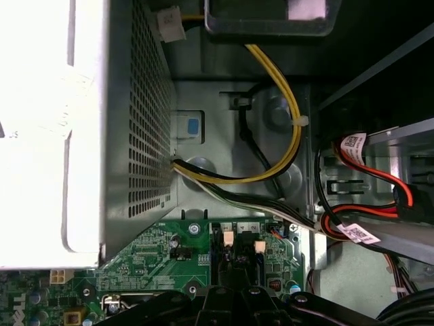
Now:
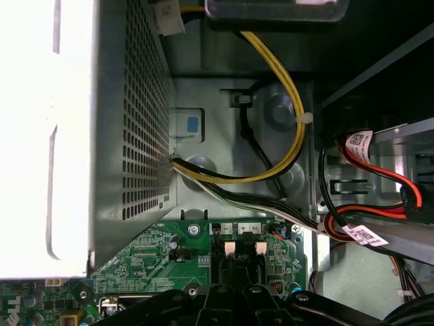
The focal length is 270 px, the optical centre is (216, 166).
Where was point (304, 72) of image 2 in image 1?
[301, 75]
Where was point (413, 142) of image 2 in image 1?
[407, 143]
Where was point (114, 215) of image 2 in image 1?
[122, 212]
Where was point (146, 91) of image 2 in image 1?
[149, 96]
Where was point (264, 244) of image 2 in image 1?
[263, 243]
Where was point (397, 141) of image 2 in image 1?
[393, 142]
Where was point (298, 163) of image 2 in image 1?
[295, 164]
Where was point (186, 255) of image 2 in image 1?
[186, 254]
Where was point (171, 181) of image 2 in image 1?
[172, 182]
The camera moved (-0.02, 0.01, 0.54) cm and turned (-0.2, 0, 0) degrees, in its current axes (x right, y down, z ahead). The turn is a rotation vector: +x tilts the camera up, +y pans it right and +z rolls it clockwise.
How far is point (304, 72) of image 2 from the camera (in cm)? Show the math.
Match in image 1: (301, 75)
Lens distortion: small
Without the rotation = (301, 75) rotated by (0.2, 0, 0) degrees = (301, 74)
Parallax in x = 301 − 304 = -3 px, too small to triangulate
Depth by eye ≈ 19.5 cm
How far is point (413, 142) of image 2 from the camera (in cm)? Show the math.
Match in image 1: (407, 143)
Lens distortion: small
Without the rotation = (407, 143) rotated by (0.2, 0, 0) degrees = (407, 142)
Parallax in x = 407 − 413 = -6 px, too small to triangulate
Depth by eye ≈ 13.9 cm
